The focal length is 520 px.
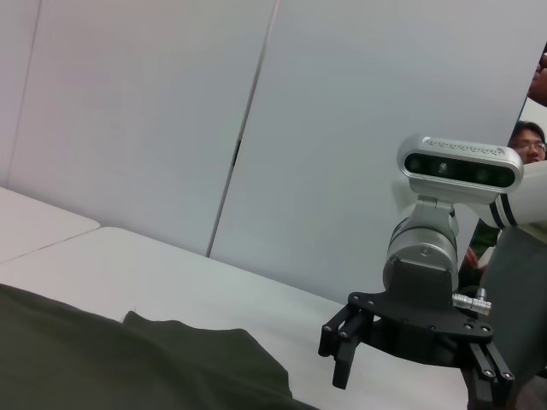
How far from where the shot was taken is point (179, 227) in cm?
87.3

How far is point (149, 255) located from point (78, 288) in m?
0.178

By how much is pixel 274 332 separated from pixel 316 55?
0.411 metres

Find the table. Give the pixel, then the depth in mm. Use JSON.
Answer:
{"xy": [171, 278], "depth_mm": 736}

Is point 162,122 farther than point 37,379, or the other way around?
point 162,122

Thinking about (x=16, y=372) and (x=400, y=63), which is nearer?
(x=16, y=372)

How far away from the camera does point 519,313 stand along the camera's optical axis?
1076mm

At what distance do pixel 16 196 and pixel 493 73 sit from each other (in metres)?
0.780

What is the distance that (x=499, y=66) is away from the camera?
2.419 ft

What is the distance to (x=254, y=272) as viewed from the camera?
2.818ft

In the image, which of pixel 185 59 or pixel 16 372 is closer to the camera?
pixel 16 372

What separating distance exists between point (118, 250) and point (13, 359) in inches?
13.21

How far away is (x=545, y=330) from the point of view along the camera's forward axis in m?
1.059

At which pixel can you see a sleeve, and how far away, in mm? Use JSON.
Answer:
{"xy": [129, 360], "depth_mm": 478}

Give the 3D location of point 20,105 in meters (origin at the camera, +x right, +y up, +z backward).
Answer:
(-0.418, 0.174, -0.892)

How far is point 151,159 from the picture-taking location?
863 millimetres

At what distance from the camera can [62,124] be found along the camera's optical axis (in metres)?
0.884

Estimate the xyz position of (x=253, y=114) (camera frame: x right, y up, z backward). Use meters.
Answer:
(-0.023, 0.146, -0.816)

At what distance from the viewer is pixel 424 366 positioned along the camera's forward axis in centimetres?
68.4
